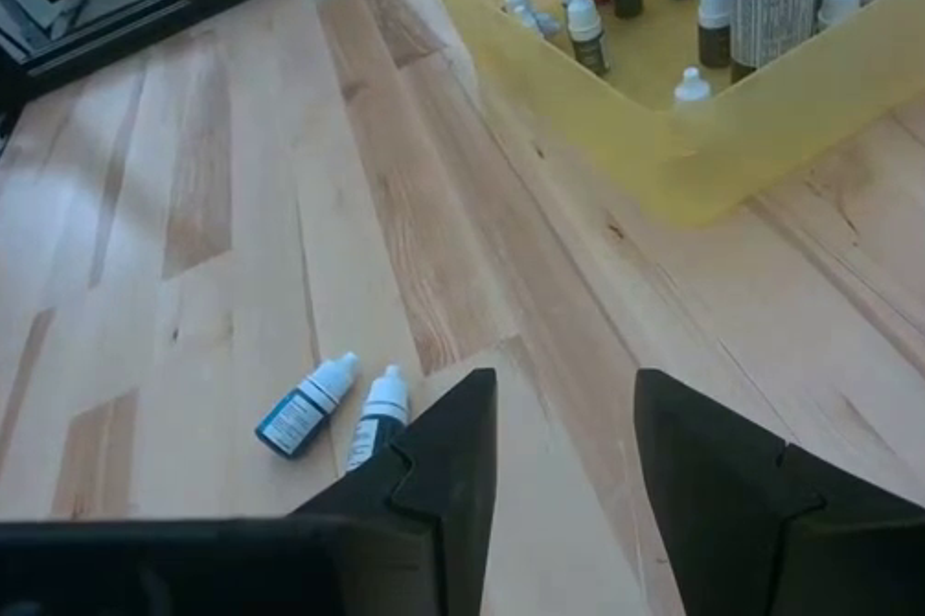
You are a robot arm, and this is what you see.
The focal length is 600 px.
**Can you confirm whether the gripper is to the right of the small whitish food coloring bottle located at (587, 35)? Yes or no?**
no

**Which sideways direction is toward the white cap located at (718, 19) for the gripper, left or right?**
right

